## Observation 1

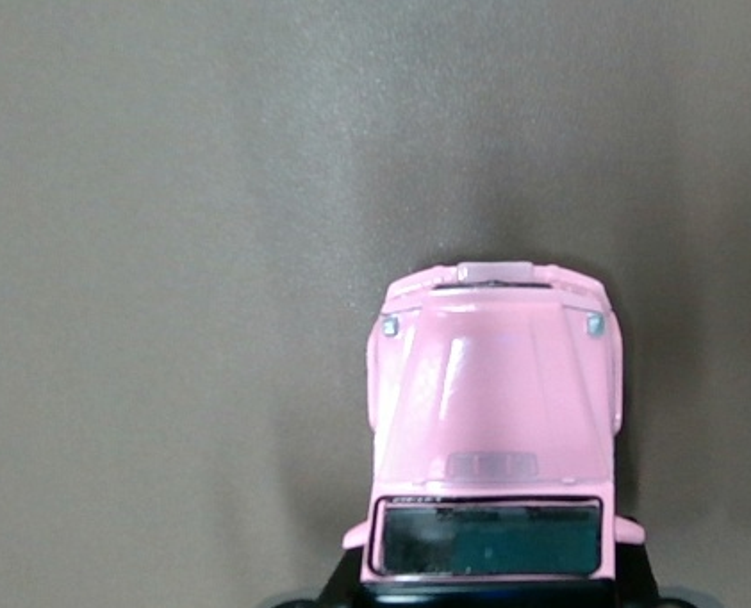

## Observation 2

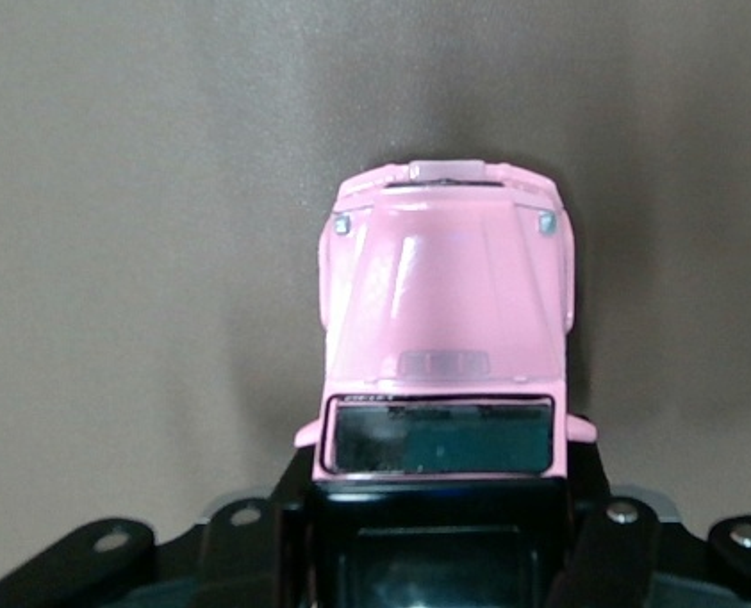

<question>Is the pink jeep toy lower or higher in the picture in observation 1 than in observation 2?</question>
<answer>lower</answer>
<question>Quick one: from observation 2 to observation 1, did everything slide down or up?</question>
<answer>down</answer>
